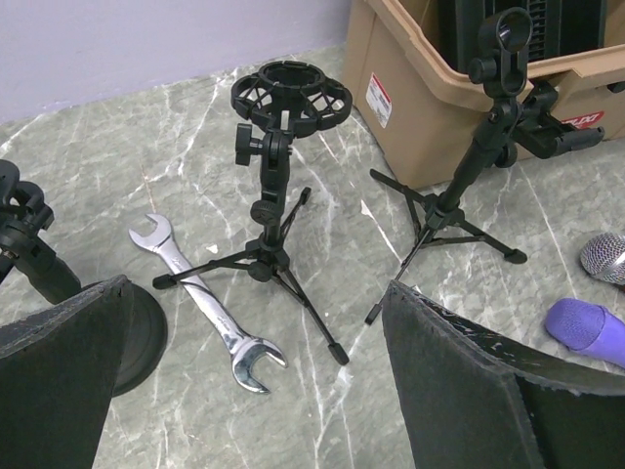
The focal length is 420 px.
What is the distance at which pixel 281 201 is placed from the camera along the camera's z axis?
12.02 inches

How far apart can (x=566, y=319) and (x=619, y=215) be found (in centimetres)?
20.5

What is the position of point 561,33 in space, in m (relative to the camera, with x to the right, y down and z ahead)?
(0.311, -0.252, 0.555)

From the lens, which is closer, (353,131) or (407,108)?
(407,108)

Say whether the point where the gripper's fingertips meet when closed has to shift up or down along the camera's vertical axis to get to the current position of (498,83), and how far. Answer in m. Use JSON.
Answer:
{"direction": "up", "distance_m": 0.122}

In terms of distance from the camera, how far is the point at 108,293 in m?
0.120

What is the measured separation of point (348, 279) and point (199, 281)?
152 mm

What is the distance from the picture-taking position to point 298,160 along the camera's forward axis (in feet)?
1.699

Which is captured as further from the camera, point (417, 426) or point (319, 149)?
point (319, 149)

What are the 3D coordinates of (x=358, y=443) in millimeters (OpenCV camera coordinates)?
(39, 178, 362)

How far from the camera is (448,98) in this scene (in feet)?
1.187

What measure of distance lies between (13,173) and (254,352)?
9.53 inches

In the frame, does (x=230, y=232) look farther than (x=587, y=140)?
Yes

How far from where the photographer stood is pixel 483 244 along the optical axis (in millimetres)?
485

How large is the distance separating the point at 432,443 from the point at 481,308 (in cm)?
36.8

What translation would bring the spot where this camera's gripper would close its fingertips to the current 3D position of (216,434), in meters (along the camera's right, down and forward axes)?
(-0.063, 0.151, 0.202)

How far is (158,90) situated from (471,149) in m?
0.415

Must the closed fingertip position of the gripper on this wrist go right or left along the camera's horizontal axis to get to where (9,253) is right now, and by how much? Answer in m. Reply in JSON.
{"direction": "left", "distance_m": 0.152}

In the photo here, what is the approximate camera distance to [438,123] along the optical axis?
1.325 ft

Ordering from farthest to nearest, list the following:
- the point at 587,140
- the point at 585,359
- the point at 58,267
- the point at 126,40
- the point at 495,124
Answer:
1. the point at 126,40
2. the point at 585,359
3. the point at 587,140
4. the point at 495,124
5. the point at 58,267

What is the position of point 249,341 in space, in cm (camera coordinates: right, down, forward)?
(-5.9, 10.0, 39.0)

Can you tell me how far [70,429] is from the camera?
0.322ft

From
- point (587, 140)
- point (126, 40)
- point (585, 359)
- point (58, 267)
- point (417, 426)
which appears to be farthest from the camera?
point (126, 40)

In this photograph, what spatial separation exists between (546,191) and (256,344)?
398mm

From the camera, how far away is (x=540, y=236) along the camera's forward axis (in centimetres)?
50.1

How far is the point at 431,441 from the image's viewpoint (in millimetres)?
106

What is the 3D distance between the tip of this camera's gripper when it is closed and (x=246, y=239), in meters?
0.309
